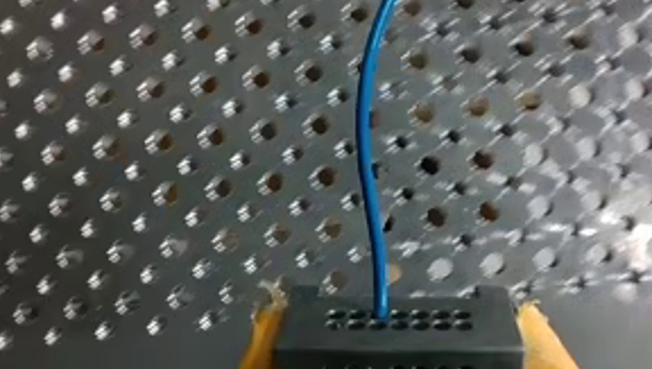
viewer distance to the spot at 537,143 ... 24.9 centimetres
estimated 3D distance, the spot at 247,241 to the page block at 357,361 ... not in the image
camera-to-spot at 112,216 distance ... 26.7 centimetres
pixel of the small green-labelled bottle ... not found
